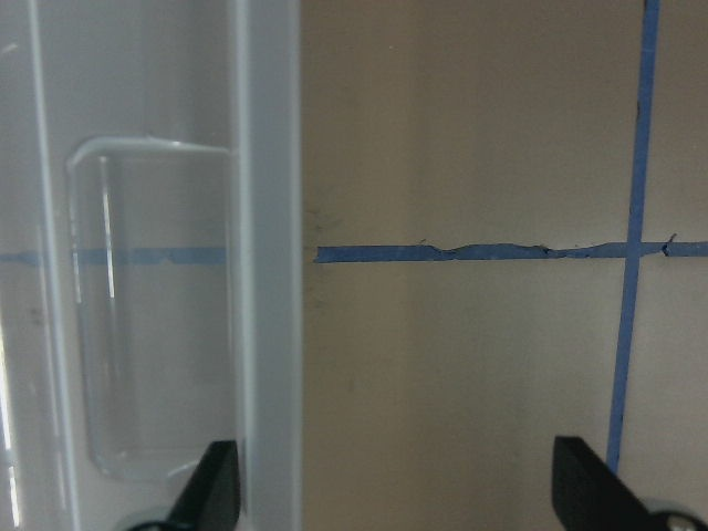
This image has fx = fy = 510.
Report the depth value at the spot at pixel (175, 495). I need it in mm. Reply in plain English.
Measured from the camera, the spot at pixel (175, 495) is 329 mm away.
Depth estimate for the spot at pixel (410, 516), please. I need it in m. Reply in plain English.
Along the camera's viewing axis, the spot at pixel (410, 516) is 0.35 m out.
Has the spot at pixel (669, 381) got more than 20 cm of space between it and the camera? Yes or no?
Yes.
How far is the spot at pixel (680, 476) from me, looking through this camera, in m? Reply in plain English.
The z-distance from the camera to the spot at pixel (680, 476) is 0.37 m.
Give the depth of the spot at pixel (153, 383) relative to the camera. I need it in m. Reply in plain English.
Along the camera's viewing axis, the spot at pixel (153, 383) is 0.32 m out.
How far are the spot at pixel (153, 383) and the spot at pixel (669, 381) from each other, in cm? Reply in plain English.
Measured in 3D, the distance from the spot at pixel (153, 383) to the spot at pixel (669, 381) is 35 cm.
